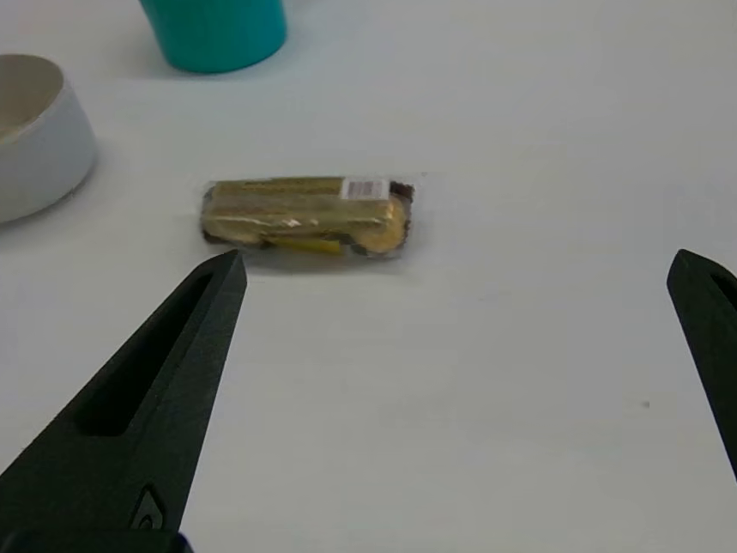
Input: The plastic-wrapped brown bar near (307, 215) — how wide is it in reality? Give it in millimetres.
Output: That'd be about 41 millimetres.
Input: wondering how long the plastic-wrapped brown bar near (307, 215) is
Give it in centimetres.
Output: 11.3 centimetres, roughly.
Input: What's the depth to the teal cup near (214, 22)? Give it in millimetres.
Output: The depth is 412 millimetres.
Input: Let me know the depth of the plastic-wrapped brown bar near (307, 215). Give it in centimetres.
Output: 29.7 centimetres.
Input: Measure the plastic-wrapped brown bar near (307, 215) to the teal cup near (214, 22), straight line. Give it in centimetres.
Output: It's about 21.7 centimetres.
